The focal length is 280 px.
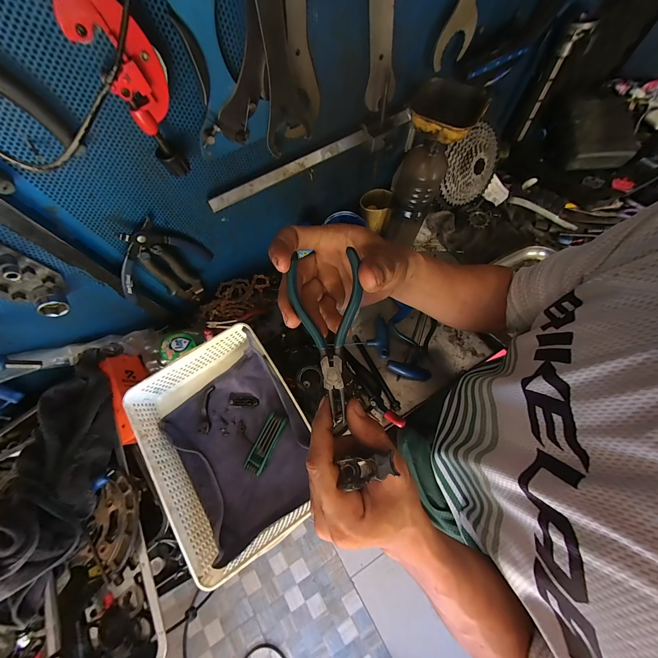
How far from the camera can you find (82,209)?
34.6cm

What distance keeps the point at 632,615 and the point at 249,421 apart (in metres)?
0.49

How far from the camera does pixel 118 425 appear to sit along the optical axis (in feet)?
1.56

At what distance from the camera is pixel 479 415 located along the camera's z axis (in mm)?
340

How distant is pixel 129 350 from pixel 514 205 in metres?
0.95

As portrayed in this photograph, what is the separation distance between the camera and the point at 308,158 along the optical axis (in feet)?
1.42

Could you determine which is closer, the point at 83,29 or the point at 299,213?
the point at 83,29

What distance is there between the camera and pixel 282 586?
1.17 meters

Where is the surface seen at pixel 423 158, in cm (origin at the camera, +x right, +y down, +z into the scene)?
(15.3, -27.7, 45.2)

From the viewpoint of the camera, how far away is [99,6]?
8.45 inches

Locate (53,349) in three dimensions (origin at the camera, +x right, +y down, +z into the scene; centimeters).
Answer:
(-47.7, 3.5, 48.2)

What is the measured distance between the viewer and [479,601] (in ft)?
0.81

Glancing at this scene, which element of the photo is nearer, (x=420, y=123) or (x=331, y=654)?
(x=420, y=123)

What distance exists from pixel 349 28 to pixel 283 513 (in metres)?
0.71

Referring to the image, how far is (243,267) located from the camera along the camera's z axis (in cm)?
58.7

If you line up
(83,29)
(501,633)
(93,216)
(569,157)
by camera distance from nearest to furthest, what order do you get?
(83,29) → (501,633) → (93,216) → (569,157)

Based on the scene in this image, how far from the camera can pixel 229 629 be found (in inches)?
44.14

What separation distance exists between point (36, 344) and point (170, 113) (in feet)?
1.44

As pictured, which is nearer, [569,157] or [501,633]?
[501,633]

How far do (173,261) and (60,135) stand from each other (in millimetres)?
203

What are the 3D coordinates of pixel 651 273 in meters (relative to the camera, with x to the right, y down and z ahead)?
(0.230, -0.039, 0.199)

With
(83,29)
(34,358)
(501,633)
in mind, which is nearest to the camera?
(83,29)

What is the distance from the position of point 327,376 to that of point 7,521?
475mm
